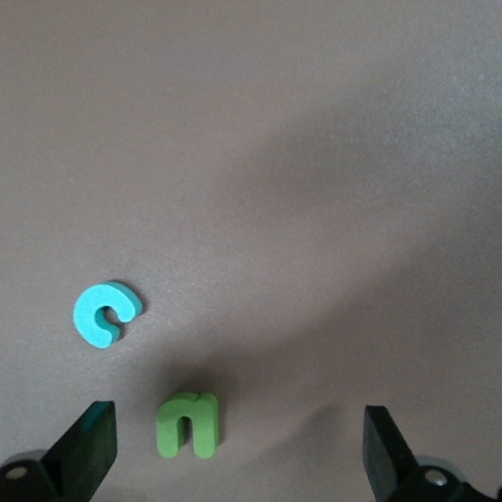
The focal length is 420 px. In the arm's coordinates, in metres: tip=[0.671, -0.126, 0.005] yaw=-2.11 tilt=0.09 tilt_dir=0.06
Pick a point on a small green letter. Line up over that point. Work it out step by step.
Small green letter: pixel (184, 405)
Where the gripper would land: (242, 418)
Offset right in the image ~ -0.022 m
Offset up in the image ~ 0.008 m
Image right, in the arm's axes = (cos(yaw), sin(yaw)) = (cos(-2.11), sin(-2.11)) = (-0.513, -0.858)
Image up, in the arm's axes = (-sin(yaw), cos(yaw)) = (0.858, -0.513)
Move = offset right * image right + offset up * image up = -0.022 * (-0.513, -0.858) + 0.008 * (0.858, -0.513) = (0.018, 0.015) m
New position = tip + move = (0.671, -0.126) + (0.018, 0.015) = (0.689, -0.111) m
Distance to move = sqrt(0.018**2 + 0.015**2) = 0.023 m
Lined up to begin with (within 0.02 m)? 0.023 >= 0.02, so no
